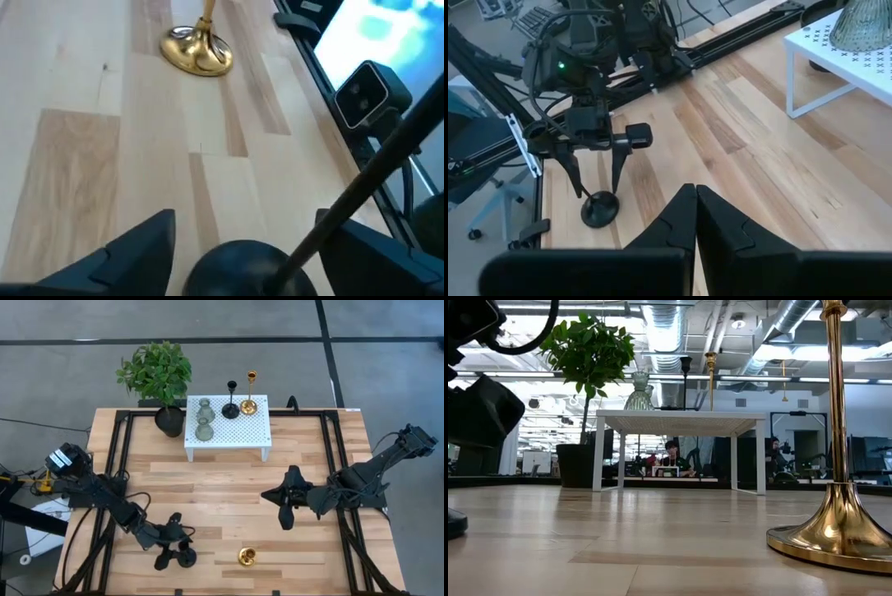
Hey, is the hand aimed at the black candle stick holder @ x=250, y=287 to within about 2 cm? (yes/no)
no

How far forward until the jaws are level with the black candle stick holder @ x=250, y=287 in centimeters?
Around 2.9 cm to go.

